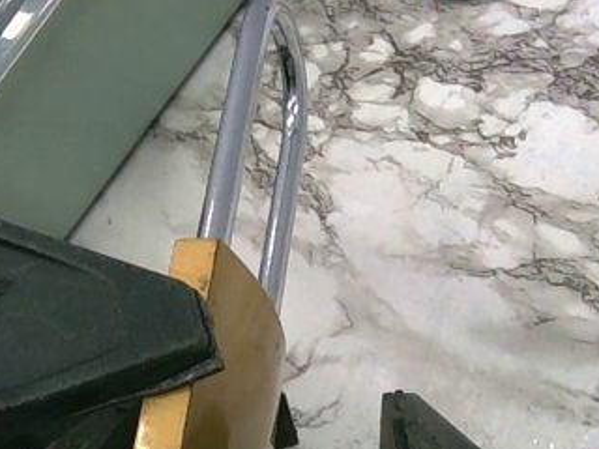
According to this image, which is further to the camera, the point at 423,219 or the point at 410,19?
the point at 410,19

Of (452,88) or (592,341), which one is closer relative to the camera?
(592,341)

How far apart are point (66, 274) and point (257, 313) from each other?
0.124 feet

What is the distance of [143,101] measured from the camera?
1.445ft

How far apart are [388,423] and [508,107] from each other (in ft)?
0.803

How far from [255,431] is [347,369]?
0.186 meters

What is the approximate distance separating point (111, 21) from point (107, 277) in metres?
0.303

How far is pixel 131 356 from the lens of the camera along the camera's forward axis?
0.112 meters

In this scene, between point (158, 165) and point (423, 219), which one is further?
point (158, 165)

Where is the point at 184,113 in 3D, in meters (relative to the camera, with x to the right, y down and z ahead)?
(-0.069, -0.066, 0.452)

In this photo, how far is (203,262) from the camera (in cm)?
12.8

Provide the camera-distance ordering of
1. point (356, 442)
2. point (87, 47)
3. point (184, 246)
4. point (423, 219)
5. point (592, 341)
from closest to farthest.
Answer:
1. point (184, 246)
2. point (592, 341)
3. point (356, 442)
4. point (423, 219)
5. point (87, 47)

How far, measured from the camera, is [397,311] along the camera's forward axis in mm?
320

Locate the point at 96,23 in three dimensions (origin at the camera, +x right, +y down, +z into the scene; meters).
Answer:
(-0.103, -0.101, 0.386)

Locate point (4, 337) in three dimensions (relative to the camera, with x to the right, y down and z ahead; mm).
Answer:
(-48, 19, 118)

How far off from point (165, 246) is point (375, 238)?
12.7 cm

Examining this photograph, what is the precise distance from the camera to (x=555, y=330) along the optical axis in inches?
11.16

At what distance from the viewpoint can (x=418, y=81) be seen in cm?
37.6

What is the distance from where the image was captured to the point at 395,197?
34.9cm

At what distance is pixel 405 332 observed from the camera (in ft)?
1.030

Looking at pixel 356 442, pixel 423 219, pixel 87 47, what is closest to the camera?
pixel 356 442

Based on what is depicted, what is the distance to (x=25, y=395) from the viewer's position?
11.0 cm

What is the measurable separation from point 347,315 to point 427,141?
0.302ft
